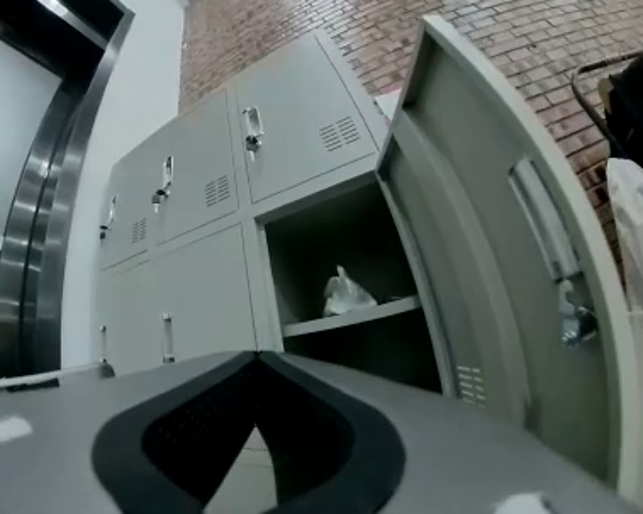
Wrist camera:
Operator: Pixel (346, 197) — depth?
1: 10.8 inches 2: 18.3 inches
Robot: 2: 18.3 inches
Operator: The bag seen at (346, 294) — depth?
1: 33.9 inches 2: 17.9 inches 3: 9.5 inches 4: 64.1 inches
Robot: 2: 17.9 inches
Operator: Pixel (80, 336) — depth?
1: 12.3 inches 2: 21.3 inches 3: 4.1 inches 4: 7.1 inches
Robot: 2: 21.3 inches
Operator: Pixel (299, 178) — depth?
1: 30.8 inches 2: 10.8 inches 3: 18.2 inches
Robot: 3: 18.2 inches
Operator: Pixel (89, 209) — depth?
1: 12.6 inches 2: 6.2 inches 3: 51.4 inches 4: 25.4 inches
Robot: 4: 25.4 inches
Operator: Pixel (482, 348) — depth?
1: 3.1 inches 2: 6.8 inches 3: 4.6 inches 4: 10.1 inches
Robot: 4: 10.1 inches
